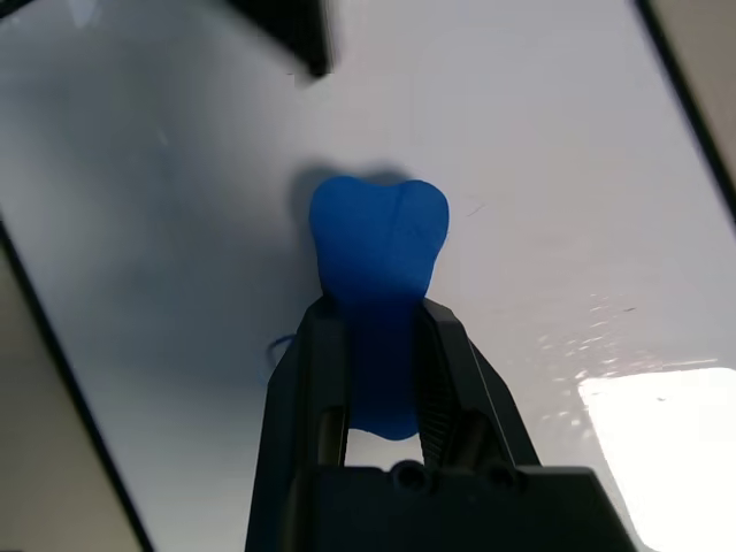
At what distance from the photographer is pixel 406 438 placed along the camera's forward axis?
0.15 m

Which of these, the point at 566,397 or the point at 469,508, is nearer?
the point at 469,508

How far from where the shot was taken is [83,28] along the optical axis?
0.15m

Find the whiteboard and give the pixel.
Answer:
(553, 173)

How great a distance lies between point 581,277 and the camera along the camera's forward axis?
155mm

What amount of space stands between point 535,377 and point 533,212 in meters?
0.06

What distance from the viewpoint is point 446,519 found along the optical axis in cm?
6.2

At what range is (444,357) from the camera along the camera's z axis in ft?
0.34

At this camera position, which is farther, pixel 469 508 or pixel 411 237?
pixel 411 237

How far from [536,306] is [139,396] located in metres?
0.14

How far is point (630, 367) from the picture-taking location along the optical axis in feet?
0.52

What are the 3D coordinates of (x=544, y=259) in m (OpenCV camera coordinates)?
(0.062, -0.006, 0.154)

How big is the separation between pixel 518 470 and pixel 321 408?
3.5 centimetres

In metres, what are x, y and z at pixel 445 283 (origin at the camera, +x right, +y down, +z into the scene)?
(0.029, 0.003, 0.156)

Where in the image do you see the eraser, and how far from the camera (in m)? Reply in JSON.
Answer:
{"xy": [381, 248], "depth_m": 0.131}

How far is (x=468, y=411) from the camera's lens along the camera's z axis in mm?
88

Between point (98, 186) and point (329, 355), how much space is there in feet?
0.36

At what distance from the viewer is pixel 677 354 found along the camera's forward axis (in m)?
0.16
